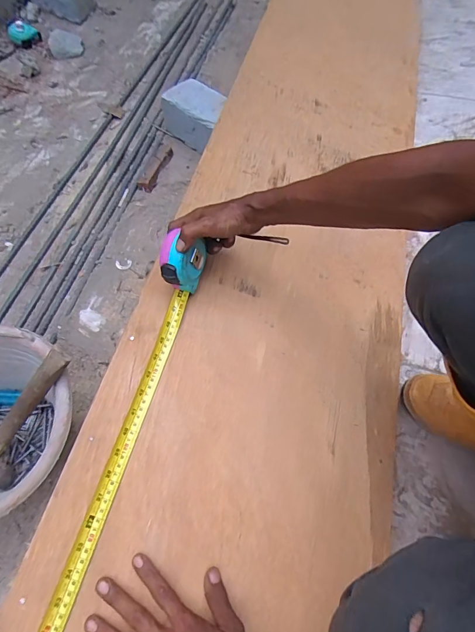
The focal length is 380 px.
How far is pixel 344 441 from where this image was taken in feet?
1.704

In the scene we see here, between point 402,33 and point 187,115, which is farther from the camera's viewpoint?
point 402,33

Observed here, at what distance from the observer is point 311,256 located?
2.102 ft

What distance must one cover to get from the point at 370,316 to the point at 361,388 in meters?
0.126

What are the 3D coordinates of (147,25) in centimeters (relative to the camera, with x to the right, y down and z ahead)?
(-30.5, -98.5, 129.8)

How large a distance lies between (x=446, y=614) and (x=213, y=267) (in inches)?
18.61

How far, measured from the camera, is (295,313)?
589 mm

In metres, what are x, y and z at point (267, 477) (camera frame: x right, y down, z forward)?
(0.037, 0.205, 0.485)

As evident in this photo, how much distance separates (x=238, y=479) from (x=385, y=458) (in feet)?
0.680

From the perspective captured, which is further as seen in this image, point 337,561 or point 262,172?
point 262,172

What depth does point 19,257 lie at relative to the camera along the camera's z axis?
816 millimetres

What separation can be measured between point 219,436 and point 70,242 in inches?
22.40

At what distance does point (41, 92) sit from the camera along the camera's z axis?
1128 millimetres

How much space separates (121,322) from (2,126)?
74.2 cm

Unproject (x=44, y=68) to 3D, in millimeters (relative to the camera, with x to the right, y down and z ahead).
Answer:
(-599, -769, 1185)

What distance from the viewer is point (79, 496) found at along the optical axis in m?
0.437

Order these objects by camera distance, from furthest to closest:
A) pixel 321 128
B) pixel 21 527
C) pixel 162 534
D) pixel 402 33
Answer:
1. pixel 402 33
2. pixel 321 128
3. pixel 21 527
4. pixel 162 534

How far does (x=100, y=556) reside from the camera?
0.416 m

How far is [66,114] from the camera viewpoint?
3.519 ft

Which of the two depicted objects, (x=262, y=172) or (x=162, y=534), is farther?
(x=262, y=172)

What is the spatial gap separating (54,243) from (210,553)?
2.249 feet

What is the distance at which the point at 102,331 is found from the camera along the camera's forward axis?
0.722 meters

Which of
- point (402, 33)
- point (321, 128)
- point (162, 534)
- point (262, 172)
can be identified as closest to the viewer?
point (162, 534)
